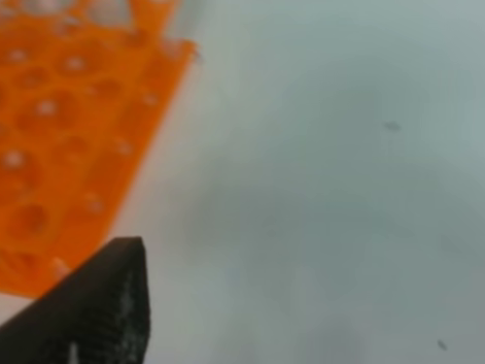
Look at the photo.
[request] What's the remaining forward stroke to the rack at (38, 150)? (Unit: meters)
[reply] 0.151 meters
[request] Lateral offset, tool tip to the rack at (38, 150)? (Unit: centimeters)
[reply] Left: 12.0 centimeters
